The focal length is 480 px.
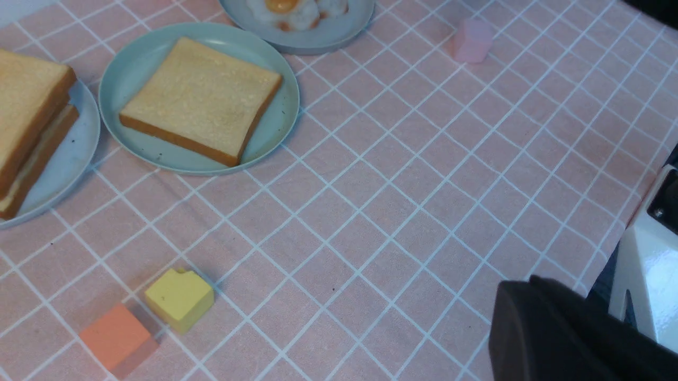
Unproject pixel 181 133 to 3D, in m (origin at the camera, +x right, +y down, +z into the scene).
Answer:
(-0.149, -0.059, 0.444)

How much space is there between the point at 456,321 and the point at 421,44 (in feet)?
1.110

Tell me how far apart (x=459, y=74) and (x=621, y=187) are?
0.220 m

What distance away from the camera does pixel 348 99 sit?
52.5 cm

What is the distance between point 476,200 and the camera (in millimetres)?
490

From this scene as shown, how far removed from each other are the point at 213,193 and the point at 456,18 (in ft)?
1.287

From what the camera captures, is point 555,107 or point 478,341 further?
point 555,107

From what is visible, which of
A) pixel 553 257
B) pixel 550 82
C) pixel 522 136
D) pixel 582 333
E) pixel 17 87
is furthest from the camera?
pixel 550 82

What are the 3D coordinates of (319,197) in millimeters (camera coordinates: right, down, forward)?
(-22, 1, 460)

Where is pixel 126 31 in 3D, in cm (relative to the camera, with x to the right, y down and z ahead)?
(-23.2, -17.8, 51.8)

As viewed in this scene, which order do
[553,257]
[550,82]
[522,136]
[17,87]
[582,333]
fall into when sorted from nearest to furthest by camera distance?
[582,333]
[17,87]
[553,257]
[522,136]
[550,82]

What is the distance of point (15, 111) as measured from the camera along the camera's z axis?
1.290 feet

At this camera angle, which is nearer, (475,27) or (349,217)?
(349,217)

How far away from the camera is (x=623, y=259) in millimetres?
496

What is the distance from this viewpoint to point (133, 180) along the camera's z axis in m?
0.435

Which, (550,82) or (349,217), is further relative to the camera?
(550,82)

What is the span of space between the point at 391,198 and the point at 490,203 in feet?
0.345

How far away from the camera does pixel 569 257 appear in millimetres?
474

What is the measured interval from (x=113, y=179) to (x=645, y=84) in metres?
0.641

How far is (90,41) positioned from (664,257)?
0.627m

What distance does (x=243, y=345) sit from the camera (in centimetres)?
38.2

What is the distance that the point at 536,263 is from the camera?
0.465 metres

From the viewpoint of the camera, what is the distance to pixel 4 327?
35.9 centimetres
